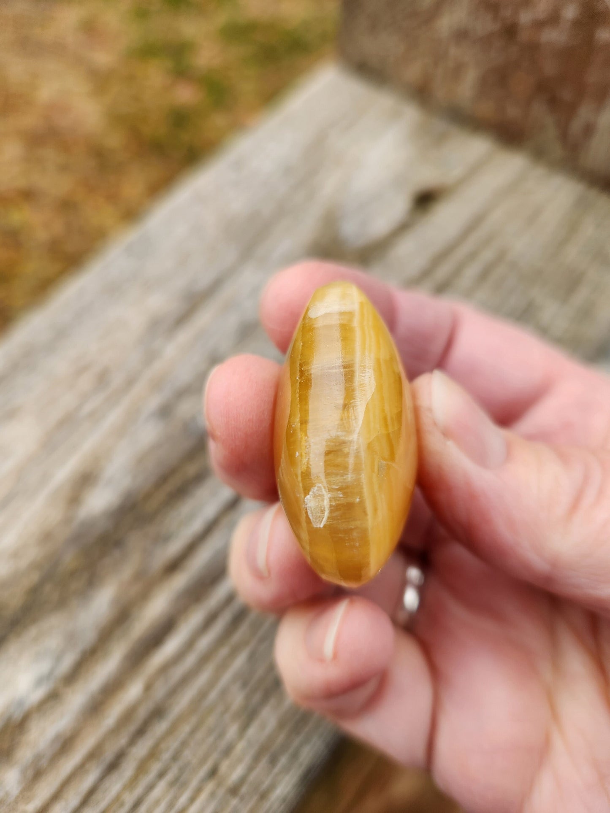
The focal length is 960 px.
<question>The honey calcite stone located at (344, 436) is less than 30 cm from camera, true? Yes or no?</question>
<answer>yes</answer>
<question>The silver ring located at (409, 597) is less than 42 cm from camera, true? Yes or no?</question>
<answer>yes</answer>
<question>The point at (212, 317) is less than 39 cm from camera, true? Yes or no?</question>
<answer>yes</answer>
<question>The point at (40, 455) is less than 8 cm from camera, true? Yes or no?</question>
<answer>no</answer>
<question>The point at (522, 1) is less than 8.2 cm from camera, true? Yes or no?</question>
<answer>no</answer>
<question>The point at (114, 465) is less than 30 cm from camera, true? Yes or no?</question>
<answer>yes</answer>
